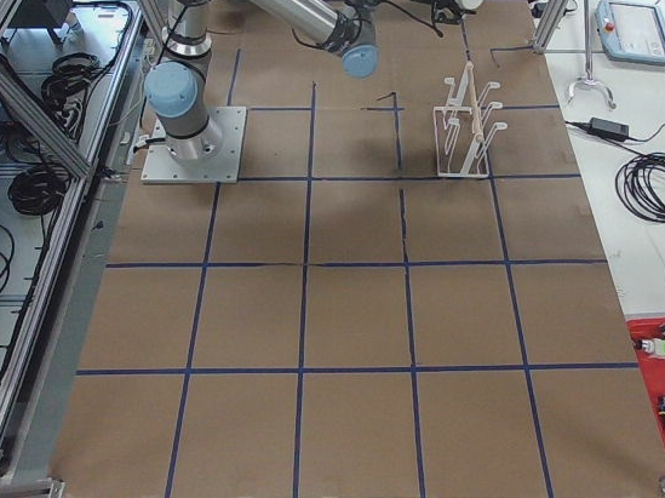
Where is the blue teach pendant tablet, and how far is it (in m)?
(636, 33), 1.520 m
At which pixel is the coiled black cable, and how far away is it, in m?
(657, 187), 1.237 m
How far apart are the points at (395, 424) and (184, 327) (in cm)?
49.6
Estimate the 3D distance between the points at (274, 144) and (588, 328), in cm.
88.9
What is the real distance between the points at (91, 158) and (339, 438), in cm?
175.8
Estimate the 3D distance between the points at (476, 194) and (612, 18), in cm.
92.3
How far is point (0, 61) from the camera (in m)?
1.486
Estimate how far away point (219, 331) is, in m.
0.988
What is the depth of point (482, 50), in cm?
140.6
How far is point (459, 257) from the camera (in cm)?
106.6
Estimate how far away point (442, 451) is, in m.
0.868
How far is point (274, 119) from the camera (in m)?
1.279
